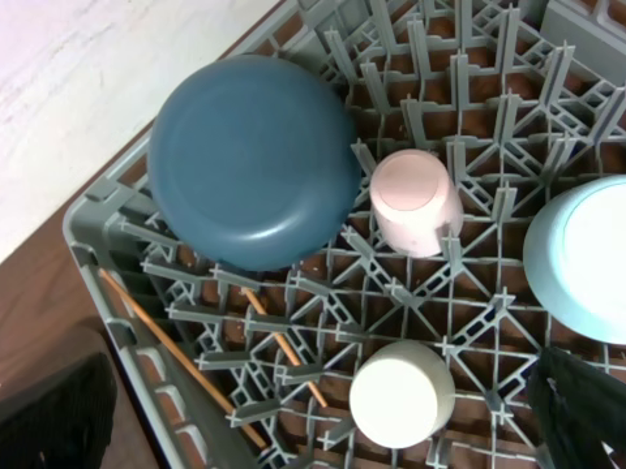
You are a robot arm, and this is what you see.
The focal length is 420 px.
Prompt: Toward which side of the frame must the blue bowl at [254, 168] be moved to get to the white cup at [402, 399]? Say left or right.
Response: Right

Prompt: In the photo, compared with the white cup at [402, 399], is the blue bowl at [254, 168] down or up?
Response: Up

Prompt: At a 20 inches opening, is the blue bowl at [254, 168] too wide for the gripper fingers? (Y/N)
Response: N

